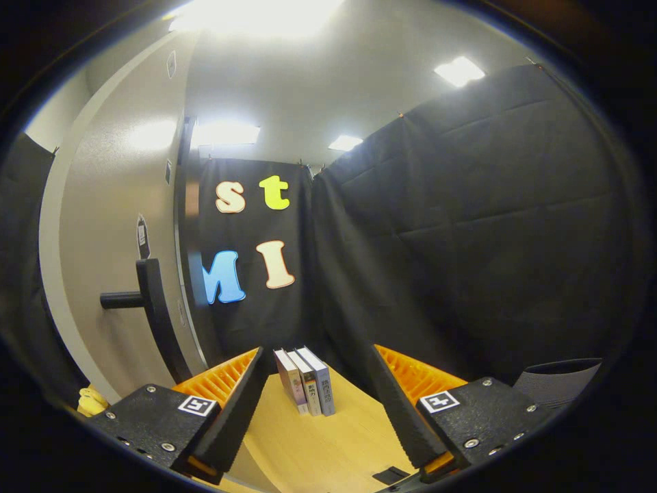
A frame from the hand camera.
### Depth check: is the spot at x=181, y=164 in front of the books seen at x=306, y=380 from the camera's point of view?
Yep

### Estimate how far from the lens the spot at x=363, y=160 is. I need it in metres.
Its depth is about 1.126 metres.

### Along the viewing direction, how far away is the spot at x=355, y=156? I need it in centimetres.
The depth is 118.7 centimetres.

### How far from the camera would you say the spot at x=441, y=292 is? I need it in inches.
29.1 inches from the camera.

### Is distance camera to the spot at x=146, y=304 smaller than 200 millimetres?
Yep

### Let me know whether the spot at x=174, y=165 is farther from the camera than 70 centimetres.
Nope

